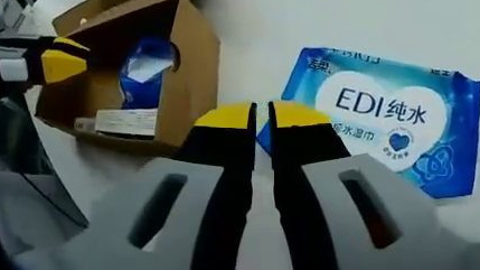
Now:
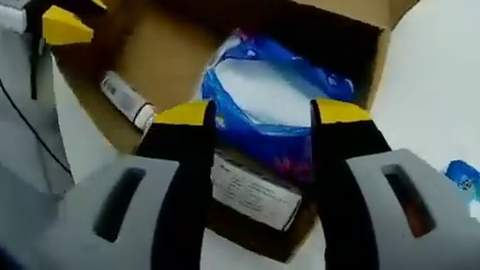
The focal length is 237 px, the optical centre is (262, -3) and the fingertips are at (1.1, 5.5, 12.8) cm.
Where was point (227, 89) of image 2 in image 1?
[129, 75]
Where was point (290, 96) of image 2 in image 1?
[157, 61]
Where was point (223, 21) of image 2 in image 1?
[124, 49]
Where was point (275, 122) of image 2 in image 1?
[151, 77]
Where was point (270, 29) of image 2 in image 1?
[145, 36]
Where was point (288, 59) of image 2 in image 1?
[151, 43]
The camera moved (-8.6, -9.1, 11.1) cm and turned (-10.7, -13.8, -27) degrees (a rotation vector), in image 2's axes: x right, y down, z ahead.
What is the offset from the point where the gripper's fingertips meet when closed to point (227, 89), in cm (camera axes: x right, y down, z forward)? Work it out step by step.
Match in image 1: (129, 75)
Lens distortion: large, but it mostly cancels out here
Without the rotation = (129, 75) rotated by (10.7, 13.8, 27) degrees = (188, -23)
Parallax in y = -23 - 89 = -112 px
Pixels from centre = -23 - (-3) = -20 px
Depth = (focal length * move down - pixels from centre * move ahead) / parallax = (237 * (-9.1) - (-20) * 11.1) / (-112) = (-2156.7 - (-222)) / (-112) = -1934.7 / (-112) = 17.3 cm
Right of the camera ~ -2.7 cm
Down from the camera ~ 7.1 cm
From the fingertips = (right, down, depth) - fingertips = (-2.7, 7.1, 17.3) - (1.1, 5.5, 12.8) = (-3.8, 1.6, 4.5) cm
Between the fingers? no
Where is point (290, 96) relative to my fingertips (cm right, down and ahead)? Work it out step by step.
Match in image 1: (157, 61)
Lens distortion: large, but it mostly cancels out here
Without the rotation = (157, 61) rotated by (10.7, 13.8, 27) degrees = (213, -23)
Parallax in y = -23 - 96 = -119 px
Pixels from centre = -23 - (-3) = -20 px
Depth = (focal length * move down - pixels from centre * move ahead) / parallax = (237 * (-9.1) - (-20) * 11.1) / (-119) = (-2156.7 - (-222)) / (-119) = -1934.7 / (-119) = 16.3 cm
Right of the camera ~ 2.1 cm
Down from the camera ~ 7.3 cm
From the fingertips = (right, down, depth) - fingertips = (2.1, 7.3, 16.3) - (1.1, 5.5, 12.8) = (1.0, 1.8, 3.5) cm
Between the fingers? no
